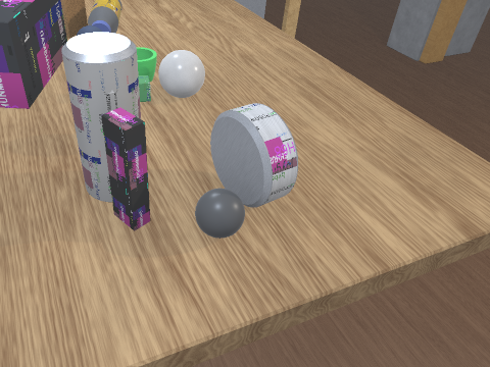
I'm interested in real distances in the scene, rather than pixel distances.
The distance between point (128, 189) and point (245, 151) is 0.097 meters.
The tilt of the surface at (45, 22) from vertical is 0 degrees.
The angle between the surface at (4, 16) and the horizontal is 1 degree.
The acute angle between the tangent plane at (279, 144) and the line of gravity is 45 degrees.
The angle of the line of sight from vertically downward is 52 degrees.
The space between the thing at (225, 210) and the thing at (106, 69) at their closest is 0.061 meters.
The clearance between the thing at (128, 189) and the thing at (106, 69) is 0.005 meters.
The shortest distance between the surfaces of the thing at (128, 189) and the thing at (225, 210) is 0.038 meters.
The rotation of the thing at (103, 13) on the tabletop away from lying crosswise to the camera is 81 degrees.
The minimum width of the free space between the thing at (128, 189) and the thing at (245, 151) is 0.076 meters.
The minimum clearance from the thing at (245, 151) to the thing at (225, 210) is 0.012 meters.
